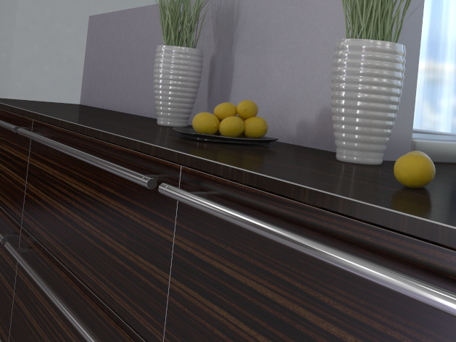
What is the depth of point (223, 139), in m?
1.551
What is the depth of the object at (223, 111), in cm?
155.8
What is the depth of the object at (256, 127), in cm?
153.8
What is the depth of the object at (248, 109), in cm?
155.5
